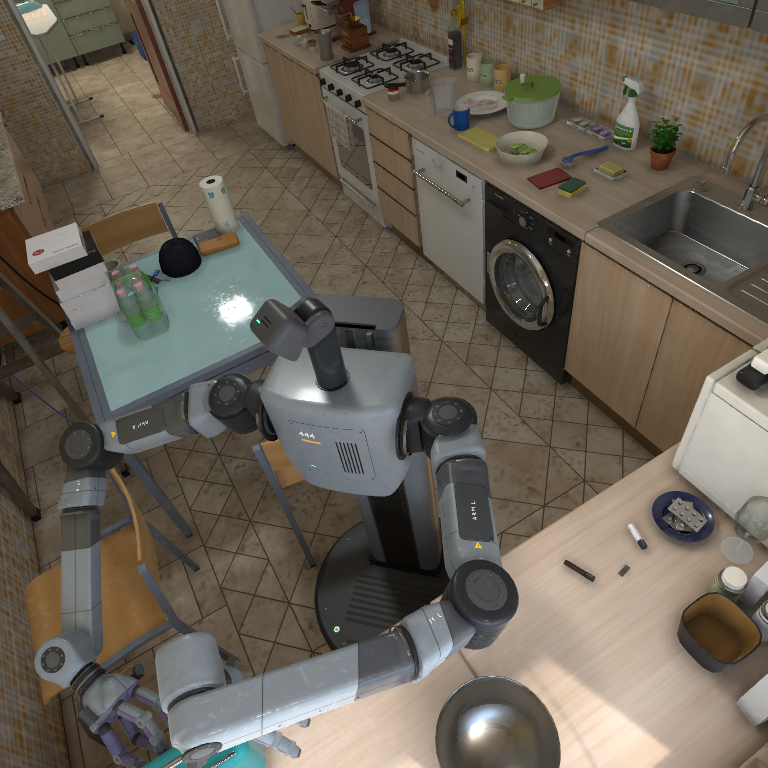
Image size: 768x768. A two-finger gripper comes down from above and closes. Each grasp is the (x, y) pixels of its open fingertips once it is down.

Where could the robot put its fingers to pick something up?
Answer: [[698, 669], [700, 639]]

